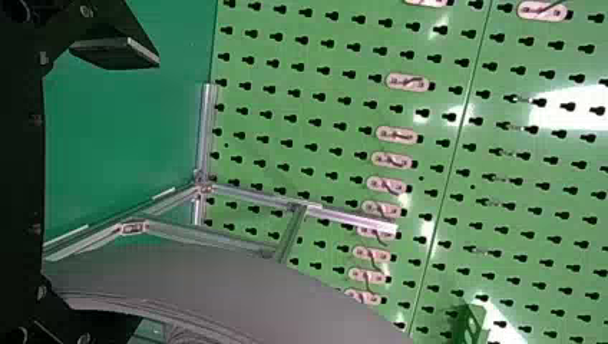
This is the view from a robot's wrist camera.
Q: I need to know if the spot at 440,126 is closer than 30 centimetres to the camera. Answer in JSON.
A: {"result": false}
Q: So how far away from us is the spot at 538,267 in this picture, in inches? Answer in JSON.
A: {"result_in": 24.0}
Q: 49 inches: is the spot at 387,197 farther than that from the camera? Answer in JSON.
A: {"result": false}
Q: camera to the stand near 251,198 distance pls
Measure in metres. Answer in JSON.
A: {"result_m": 0.632}
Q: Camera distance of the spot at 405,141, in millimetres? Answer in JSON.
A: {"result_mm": 596}
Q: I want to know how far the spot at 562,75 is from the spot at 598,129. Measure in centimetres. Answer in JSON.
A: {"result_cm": 12.0}
